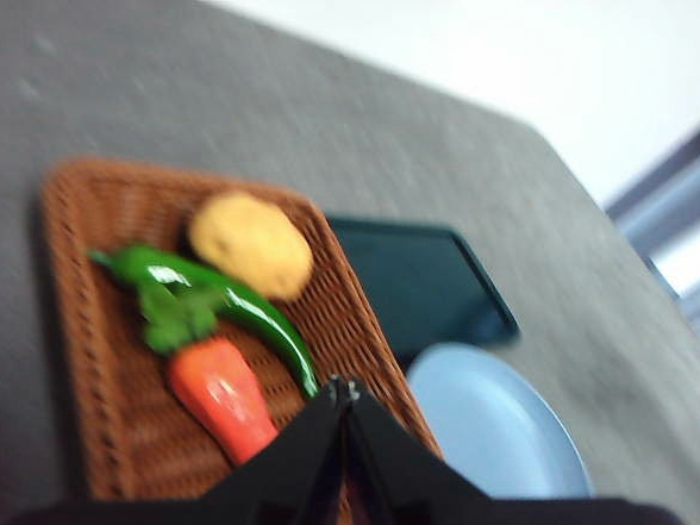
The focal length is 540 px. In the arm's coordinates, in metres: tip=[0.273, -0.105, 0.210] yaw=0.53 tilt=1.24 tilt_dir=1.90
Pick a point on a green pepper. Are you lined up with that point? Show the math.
Green pepper: at (245, 307)
Spot straight below the gripper: below the image
Offset right in the image ≈ 0.014 m
Offset up in the image ≈ 0.169 m
Image right, in the arm's axes = (cos(yaw), sin(yaw)) = (cos(0.53), sin(0.53)) = (0.863, 0.506)
Image up, in the arm's axes = (-sin(yaw), cos(yaw)) = (-0.506, 0.863)
Move = offset right · image right + offset up · image up = 0.014 · (0.863, 0.506) + 0.169 · (-0.506, 0.863) = (-0.073, 0.153) m
Goal = tip + move = (0.273, -0.105) + (-0.073, 0.153) = (0.200, 0.048) m
Distance to move = √((-0.073)² + 0.153²) = 0.170 m
Lined up (within 0.02 m)? 0.170 ≥ 0.02, so no
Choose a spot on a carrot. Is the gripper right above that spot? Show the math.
Carrot: at (222, 397)
Spot straight below the gripper: below the image
Offset right in the image ≈ 0.010 m
Offset up in the image ≈ 0.096 m
Image right, in the arm's axes = (cos(yaw), sin(yaw)) = (cos(0.53), sin(0.53)) = (0.863, 0.506)
Image up, in the arm's axes = (-sin(yaw), cos(yaw)) = (-0.506, 0.863)
Move = offset right · image right + offset up · image up = 0.010 · (0.863, 0.506) + 0.096 · (-0.506, 0.863) = (-0.040, 0.088) m
Goal = tip + move = (0.273, -0.105) + (-0.040, 0.088) = (0.233, -0.017) m
Distance to move = √((-0.040)² + 0.088²) = 0.097 m
Lined up (within 0.02 m)? 0.097 ≥ 0.02, so no
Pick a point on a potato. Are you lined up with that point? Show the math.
Potato: at (251, 244)
Spot straight below the gripper: below the image
Offset right in the image ≈ 0.003 m
Offset up in the image ≈ 0.194 m
Image right, in the arm's axes = (cos(yaw), sin(yaw)) = (cos(0.53), sin(0.53)) = (0.863, 0.506)
Image up, in the arm's axes = (-sin(yaw), cos(yaw)) = (-0.506, 0.863)
Move = offset right · image right + offset up · image up = 0.003 · (0.863, 0.506) + 0.194 · (-0.506, 0.863) = (-0.096, 0.169) m
Goal = tip + move = (0.273, -0.105) + (-0.096, 0.169) = (0.177, 0.064) m
Distance to move = √((-0.096)² + 0.169²) = 0.194 m
Lined up (within 0.02 m)? 0.194 ≥ 0.02, so no
